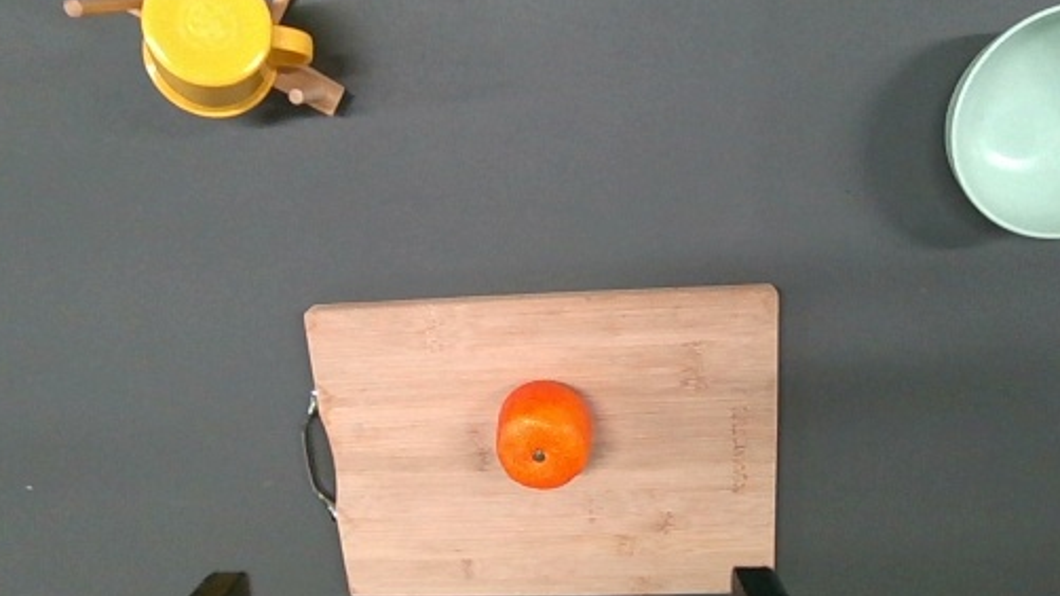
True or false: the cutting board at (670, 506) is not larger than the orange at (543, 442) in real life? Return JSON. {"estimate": "false"}
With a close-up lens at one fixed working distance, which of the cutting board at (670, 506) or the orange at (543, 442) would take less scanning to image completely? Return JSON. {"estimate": "the orange"}
